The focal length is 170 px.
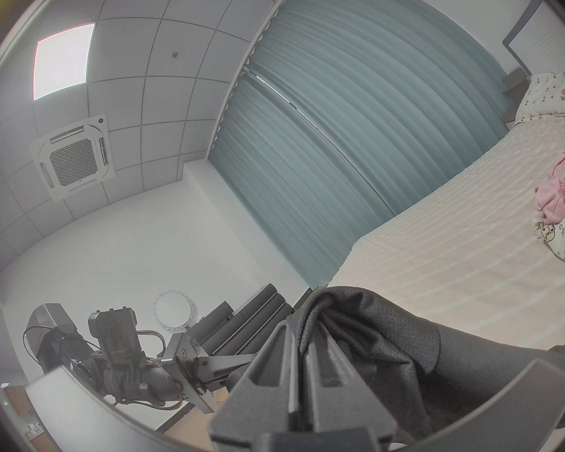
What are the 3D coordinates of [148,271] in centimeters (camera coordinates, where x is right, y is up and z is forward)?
(-178.2, -58.2, 189.1)

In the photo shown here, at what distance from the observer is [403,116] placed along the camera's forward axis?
107.5cm

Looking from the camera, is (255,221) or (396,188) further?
(255,221)

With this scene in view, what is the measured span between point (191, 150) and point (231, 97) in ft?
3.468

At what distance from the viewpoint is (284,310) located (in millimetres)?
2187

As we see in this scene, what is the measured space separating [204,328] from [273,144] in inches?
89.28

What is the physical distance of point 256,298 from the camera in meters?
2.117

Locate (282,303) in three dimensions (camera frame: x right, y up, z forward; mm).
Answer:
(-7, -1066, 2239)

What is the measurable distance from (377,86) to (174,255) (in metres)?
3.034

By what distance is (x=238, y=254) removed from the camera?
2541 millimetres

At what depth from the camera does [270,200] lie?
238.4cm

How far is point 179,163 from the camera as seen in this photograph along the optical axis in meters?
2.554

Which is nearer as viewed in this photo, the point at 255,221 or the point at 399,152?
the point at 399,152

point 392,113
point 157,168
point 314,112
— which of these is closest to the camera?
point 392,113

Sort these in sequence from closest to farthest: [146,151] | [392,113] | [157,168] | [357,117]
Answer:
[392,113], [357,117], [146,151], [157,168]

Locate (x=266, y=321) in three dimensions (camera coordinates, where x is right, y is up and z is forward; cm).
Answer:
(-21.9, -119.3, 198.0)

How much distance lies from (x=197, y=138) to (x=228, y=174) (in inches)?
30.62

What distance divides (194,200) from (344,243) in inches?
97.78

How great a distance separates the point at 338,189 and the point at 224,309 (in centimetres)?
187.1

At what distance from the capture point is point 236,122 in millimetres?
2208

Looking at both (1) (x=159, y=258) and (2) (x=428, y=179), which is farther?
(1) (x=159, y=258)

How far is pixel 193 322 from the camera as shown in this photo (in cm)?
185.0

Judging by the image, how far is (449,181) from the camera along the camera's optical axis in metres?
0.809
